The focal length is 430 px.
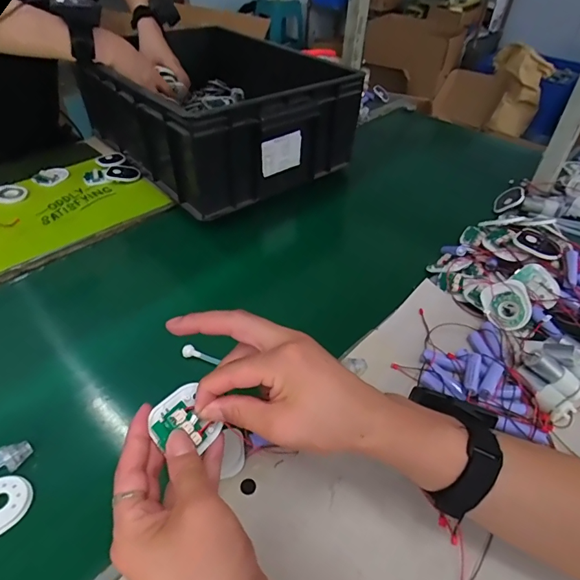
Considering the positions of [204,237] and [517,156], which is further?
[517,156]

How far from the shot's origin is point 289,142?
0.711m

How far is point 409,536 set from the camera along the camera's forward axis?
358mm

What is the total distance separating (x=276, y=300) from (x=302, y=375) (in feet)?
1.955

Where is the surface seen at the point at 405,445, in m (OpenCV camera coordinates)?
(0.081, 0.109, 0.298)

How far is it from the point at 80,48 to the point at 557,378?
0.852 meters

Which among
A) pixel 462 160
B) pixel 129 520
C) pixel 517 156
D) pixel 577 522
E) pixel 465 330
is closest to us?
pixel 129 520

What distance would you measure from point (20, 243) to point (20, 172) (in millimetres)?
557

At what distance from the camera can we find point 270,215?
81.3 cm

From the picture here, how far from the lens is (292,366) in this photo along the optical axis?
0.942 ft

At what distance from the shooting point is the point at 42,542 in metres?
0.402

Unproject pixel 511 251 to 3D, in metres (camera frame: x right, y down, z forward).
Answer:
(0.295, -0.051, 0.565)

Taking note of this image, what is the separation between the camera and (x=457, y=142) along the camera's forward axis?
1172mm

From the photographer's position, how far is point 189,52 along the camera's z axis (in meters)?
1.012

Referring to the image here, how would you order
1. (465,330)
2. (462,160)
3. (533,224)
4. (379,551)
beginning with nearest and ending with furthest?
(379,551) → (465,330) → (533,224) → (462,160)

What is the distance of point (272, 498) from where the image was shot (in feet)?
1.229

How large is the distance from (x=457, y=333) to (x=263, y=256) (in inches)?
17.15

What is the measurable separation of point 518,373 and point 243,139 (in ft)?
1.604

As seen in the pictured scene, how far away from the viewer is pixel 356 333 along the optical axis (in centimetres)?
95.3

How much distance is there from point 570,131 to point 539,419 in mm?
474

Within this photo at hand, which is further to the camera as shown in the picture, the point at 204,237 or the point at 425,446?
the point at 204,237

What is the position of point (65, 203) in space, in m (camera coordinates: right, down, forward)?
(-0.381, -0.147, 0.723)

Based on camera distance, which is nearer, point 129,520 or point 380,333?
point 129,520
